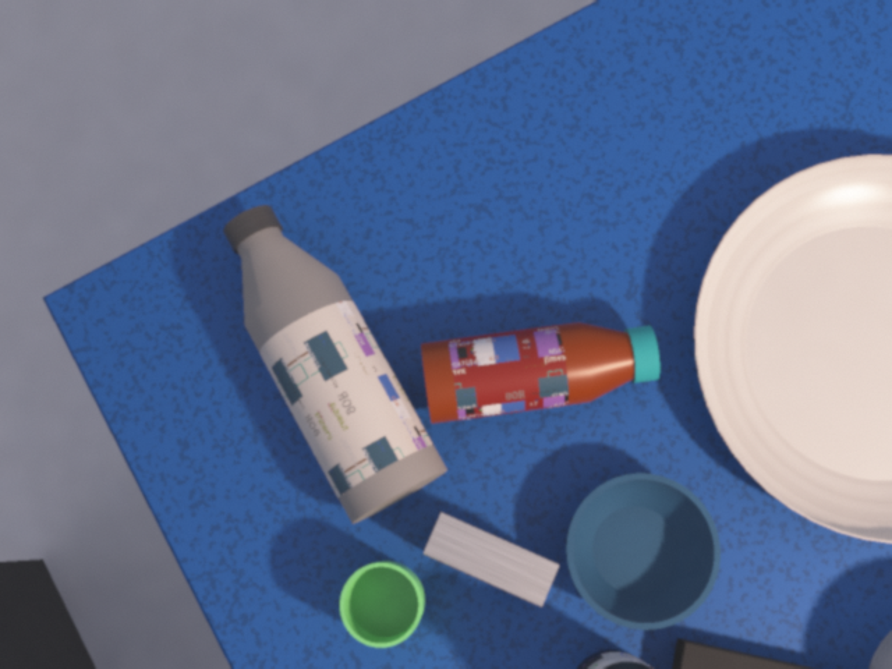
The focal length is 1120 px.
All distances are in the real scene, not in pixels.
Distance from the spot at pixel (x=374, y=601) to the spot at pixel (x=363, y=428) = 10 cm
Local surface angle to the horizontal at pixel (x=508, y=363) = 5 deg
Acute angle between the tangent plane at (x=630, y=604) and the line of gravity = 37 deg
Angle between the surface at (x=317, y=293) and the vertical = 60 deg
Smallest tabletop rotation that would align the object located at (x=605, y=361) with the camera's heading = 85 deg
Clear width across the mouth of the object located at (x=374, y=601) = 4 cm
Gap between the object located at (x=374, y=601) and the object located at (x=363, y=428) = 2 cm
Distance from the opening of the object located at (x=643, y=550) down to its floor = 3 cm
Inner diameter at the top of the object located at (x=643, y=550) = 7 cm
